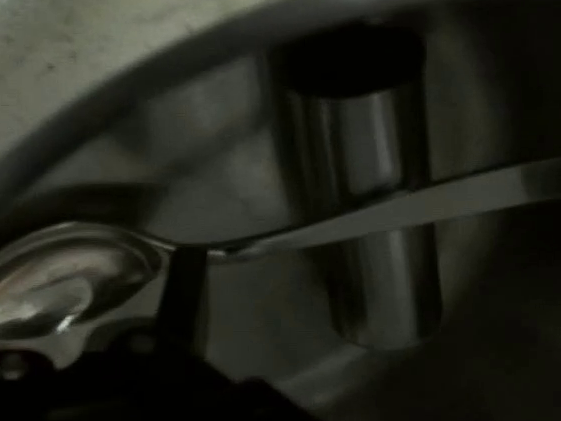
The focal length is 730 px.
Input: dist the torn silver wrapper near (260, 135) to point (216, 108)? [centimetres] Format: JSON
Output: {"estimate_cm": null}
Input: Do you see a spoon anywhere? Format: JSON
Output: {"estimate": true}
